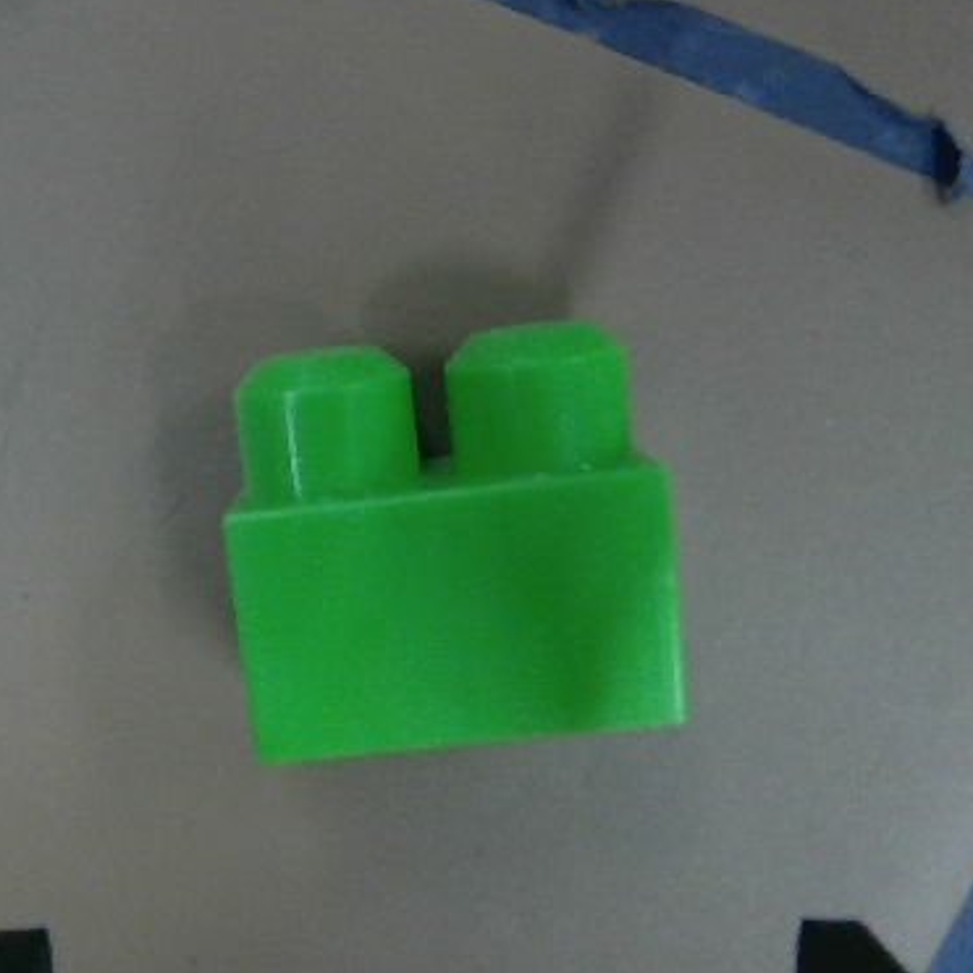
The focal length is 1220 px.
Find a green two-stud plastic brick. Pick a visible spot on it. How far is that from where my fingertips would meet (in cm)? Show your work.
Where the fingertips would meet: at (418, 956), depth: about 16.0 cm
Green two-stud plastic brick: at (476, 594), depth: about 16.8 cm
Ahead = object depth - fingertip depth = 16.8 - 16.0 = 0.8 cm
Right of the fingertips: about 0.9 cm
Down from the fingertips: about -4.7 cm
Straight-line distance = sqrt(ahead^2 + right^2 + down^2) = sqrt(0.8^2 + 0.9^2 + (-4.7)^2) = 4.9 cm
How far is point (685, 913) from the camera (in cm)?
21.0
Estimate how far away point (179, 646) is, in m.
0.205
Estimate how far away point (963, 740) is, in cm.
20.2
